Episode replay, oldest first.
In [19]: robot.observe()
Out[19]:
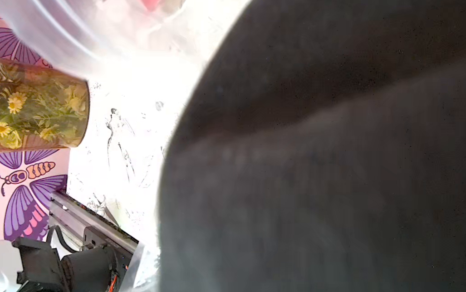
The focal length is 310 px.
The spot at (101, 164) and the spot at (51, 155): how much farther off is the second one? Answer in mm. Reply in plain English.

Behind the spot at (101, 164), at a greater camera distance, sits the spot at (51, 155), by 154 mm.

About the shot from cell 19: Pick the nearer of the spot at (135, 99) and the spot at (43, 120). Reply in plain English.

Checking the spot at (135, 99) against the spot at (43, 120), the one with less depth is the spot at (135, 99).

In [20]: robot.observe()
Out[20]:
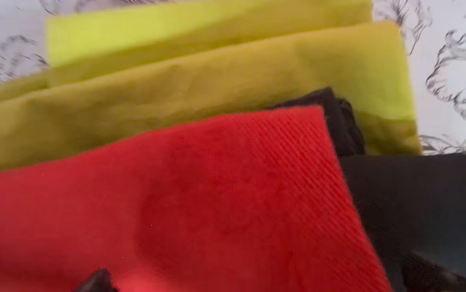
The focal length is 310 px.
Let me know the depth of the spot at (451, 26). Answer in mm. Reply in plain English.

The distance between the lens and the spot at (451, 26) is 226 mm.

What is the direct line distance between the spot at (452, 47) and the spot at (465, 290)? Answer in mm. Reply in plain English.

The actual distance between the spot at (452, 47) and the spot at (465, 290) is close to 217 mm.

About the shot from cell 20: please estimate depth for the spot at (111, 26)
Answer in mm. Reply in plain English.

The range from the camera to the spot at (111, 26) is 161 mm.

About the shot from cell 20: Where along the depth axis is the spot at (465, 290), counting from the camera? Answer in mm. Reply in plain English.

The spot at (465, 290) sits 78 mm from the camera.

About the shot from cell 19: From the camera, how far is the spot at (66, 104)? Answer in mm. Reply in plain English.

Seen from the camera, the spot at (66, 104) lies at a depth of 596 mm.

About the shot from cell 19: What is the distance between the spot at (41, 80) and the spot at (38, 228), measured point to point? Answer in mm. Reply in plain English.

The spot at (41, 80) and the spot at (38, 228) are 336 mm apart.

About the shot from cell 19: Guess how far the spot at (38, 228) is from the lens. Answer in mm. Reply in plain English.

The estimated depth of the spot at (38, 228) from the camera is 745 mm.

